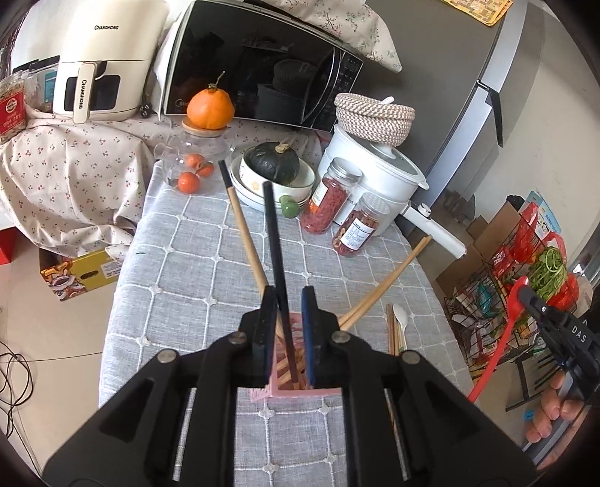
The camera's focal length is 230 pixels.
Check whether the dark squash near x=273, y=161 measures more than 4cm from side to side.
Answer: Yes
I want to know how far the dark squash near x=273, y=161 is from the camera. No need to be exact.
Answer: ~40cm
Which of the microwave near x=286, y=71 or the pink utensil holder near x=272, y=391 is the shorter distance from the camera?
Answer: The pink utensil holder
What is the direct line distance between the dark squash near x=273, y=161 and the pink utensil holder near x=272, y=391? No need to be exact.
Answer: ~36cm
